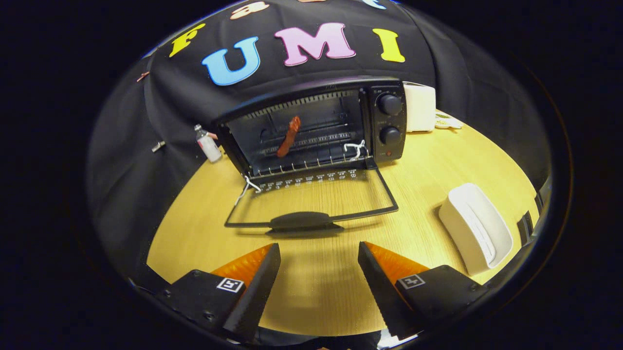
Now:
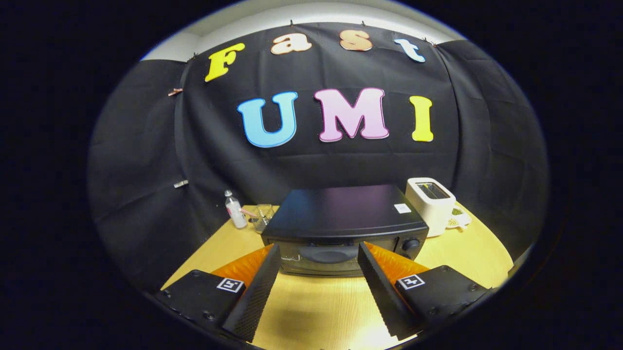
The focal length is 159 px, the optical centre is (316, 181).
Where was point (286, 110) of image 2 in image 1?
[249, 50]
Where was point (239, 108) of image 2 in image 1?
[203, 61]
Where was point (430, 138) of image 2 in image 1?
[402, 59]
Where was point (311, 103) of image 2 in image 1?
[272, 41]
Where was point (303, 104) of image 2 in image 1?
[265, 43]
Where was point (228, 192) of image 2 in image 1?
[197, 126]
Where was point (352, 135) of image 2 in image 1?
[317, 57]
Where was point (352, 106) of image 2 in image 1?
[313, 36]
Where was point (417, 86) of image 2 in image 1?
[380, 23]
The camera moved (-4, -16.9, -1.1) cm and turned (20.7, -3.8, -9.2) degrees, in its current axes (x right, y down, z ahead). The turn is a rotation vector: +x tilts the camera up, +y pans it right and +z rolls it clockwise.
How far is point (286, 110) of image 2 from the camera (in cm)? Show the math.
Match in image 1: (249, 50)
Lens distortion: too large to triangulate
Depth by eye ≈ 72.0 cm
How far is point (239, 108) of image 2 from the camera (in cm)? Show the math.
Match in image 1: (203, 61)
Lens distortion: too large to triangulate
Depth by eye ≈ 70.9 cm
